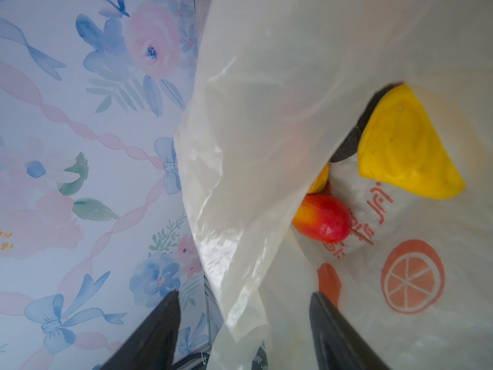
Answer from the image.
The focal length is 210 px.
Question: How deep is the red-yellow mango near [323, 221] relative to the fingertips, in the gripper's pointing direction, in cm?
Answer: Roughly 11.3 cm.

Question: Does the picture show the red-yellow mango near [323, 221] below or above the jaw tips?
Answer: Above.

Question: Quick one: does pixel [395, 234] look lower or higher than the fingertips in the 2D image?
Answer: Higher.

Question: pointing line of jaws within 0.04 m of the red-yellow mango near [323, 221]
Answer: No.

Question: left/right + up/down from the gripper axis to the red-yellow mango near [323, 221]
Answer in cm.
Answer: Right 8.3 cm, then down 4.0 cm.

